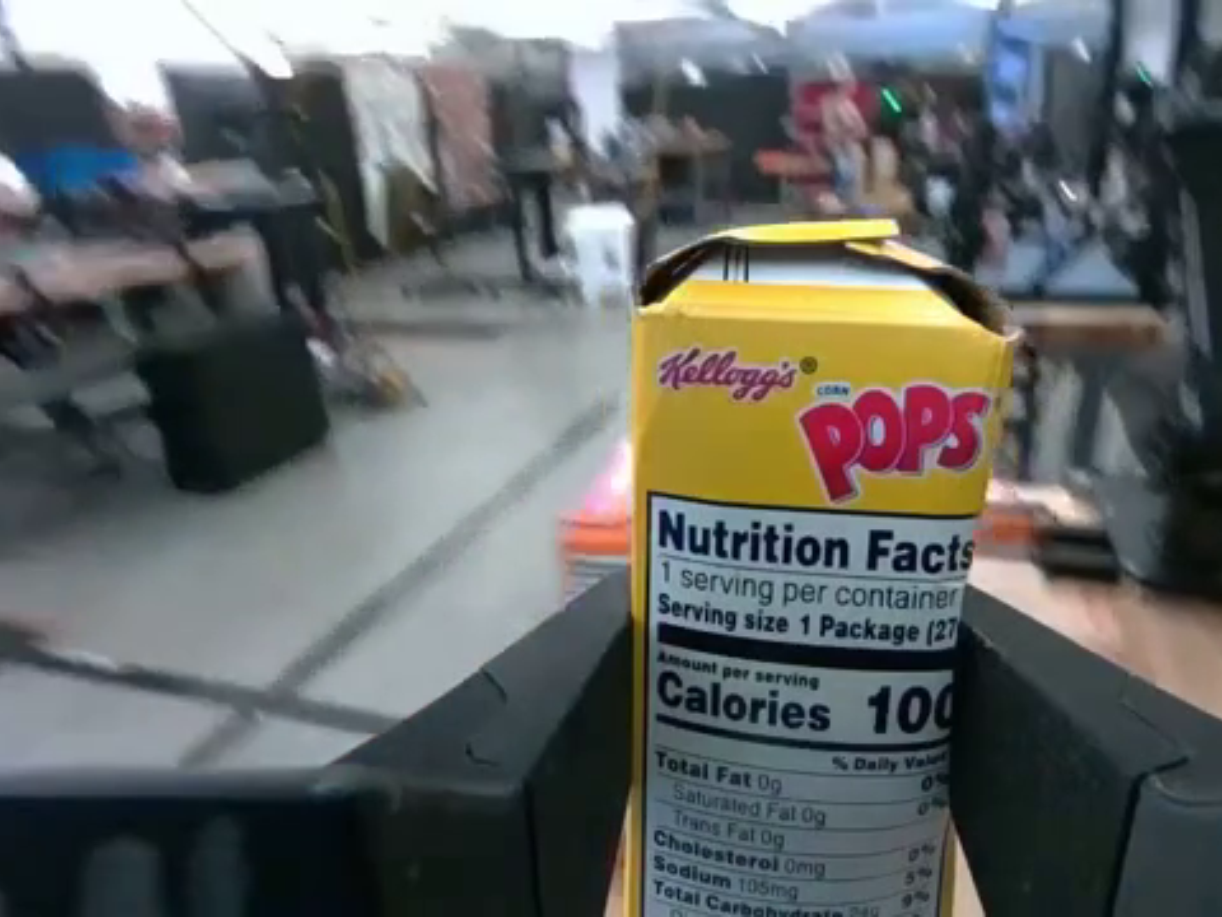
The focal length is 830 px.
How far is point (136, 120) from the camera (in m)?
3.537
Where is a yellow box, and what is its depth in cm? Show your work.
Position in the image: (823, 347)
Opposite edges: (632, 567), (966, 571)
Span in pixels = √((966 − 632)² + (571 − 567)²) = 334 px
Physical span ≈ 3.4 cm
Depth = focal length × physical span / span in pixels = 830 × 3.4 / 334 = 8.4 cm
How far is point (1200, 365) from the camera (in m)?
0.628
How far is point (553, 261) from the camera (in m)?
6.269
